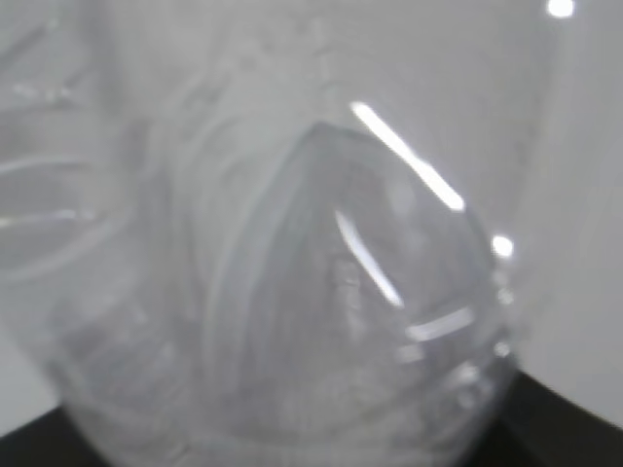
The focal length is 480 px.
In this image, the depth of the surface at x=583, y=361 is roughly 27 centimetres.
